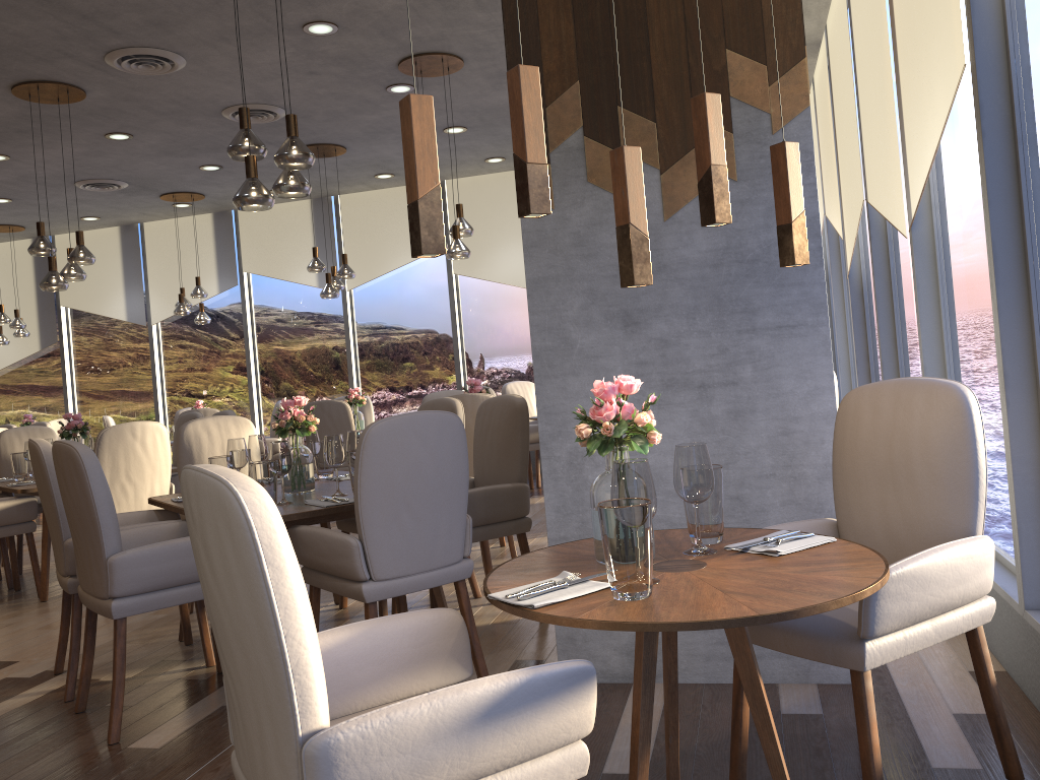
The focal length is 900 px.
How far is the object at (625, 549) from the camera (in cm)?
169.8
